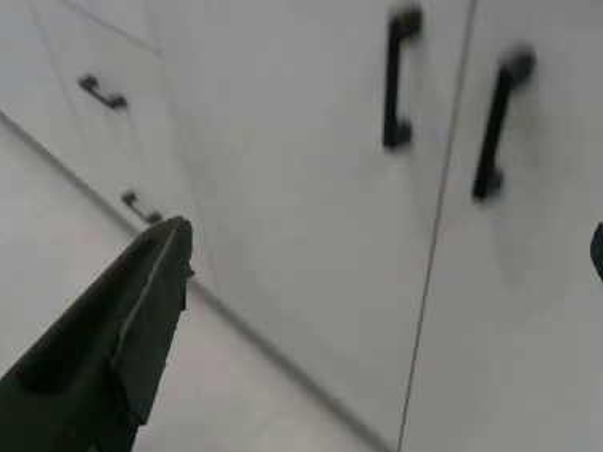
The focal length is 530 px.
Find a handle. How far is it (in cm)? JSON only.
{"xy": [516, 66], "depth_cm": 29.7}
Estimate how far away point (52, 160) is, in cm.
133.9
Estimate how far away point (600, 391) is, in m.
0.40
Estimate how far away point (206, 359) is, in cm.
94.4
